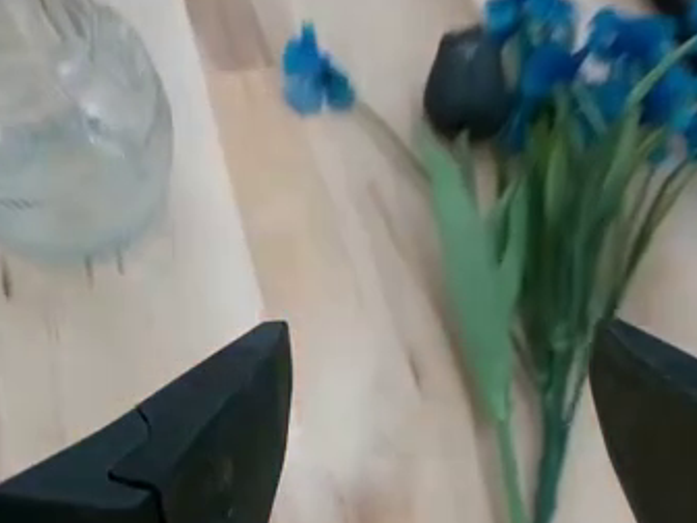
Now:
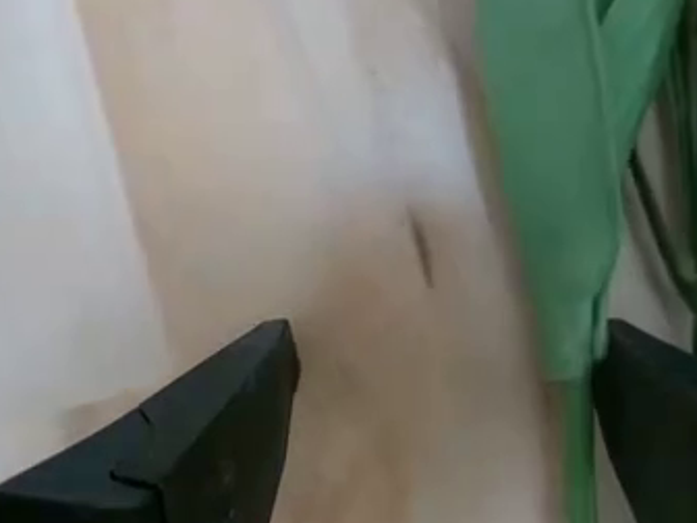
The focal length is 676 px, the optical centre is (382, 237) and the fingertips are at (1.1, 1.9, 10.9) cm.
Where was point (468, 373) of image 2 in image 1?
[441, 432]
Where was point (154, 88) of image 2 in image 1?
[289, 303]
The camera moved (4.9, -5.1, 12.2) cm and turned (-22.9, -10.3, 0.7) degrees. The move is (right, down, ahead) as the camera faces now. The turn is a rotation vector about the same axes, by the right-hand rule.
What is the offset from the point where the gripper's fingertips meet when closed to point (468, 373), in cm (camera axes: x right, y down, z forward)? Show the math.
Same point in image 1: (441, 432)
Lens distortion: small
Without the rotation = (441, 432) rotated by (22.9, 10.3, -0.7) degrees = (565, 156)
Disparity in y = 156 − 373 = -217 px
Pixels from centre = 156 − 237 = -81 px
Depth = (focal length × move down − pixels from centre × move ahead) / disparity = (676 × (-5.1) − (-81) × 12.2) / (-217) = (-3447.6 − (-988.2)) / (-217) = -2459.4 / (-217) = 11.3 cm
Right of the camera = (x − centre x) × depth / focal length = (468 − 382) × 11.3 / 676 = 1.4 cm
Down from the camera = (y − centre y) × depth / focal length = (373 − 237) × 11.3 / 676 = 2.3 cm
From the fingertips = (right, down, depth) − fingertips = (1.4, 2.3, 11.3) − (1.1, 1.9, 10.9) = (0.3, 0.4, 0.4) cm
Is that point where the fingertips would close? yes
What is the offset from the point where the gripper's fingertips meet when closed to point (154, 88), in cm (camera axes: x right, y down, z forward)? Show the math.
Same point in image 1: (289, 303)
Lens distortion: small
Without the rotation = (289, 303) rotated by (22.9, 10.3, -0.7) degrees = (411, 26)
Disparity in x = 411 − 154 = 257 px
Pixels from centre = 411 − 382 = 29 px
Depth = (focal length × move right − pixels from centre × move ahead) / disparity = (676 × 4.9 − 29 × 12.2) / 257 = (3312.4 − 353.8) / 257 = 2958.6 / 257 = 11.5 cm
Right of the camera = (x − centre x) × depth / focal length = (154 − 382) × 11.5 / 676 = -3.9 cm
Down from the camera = (y − centre y) × depth / focal length = (88 − 237) × 11.5 / 676 = -2.5 cm
From the fingertips = (right, down, depth) − fingertips = (-3.9, -2.5, 11.5) − (1.1, 1.9, 10.9) = (-5.0, -4.4, 0.6) cm
Is that point where the fingertips would close? no
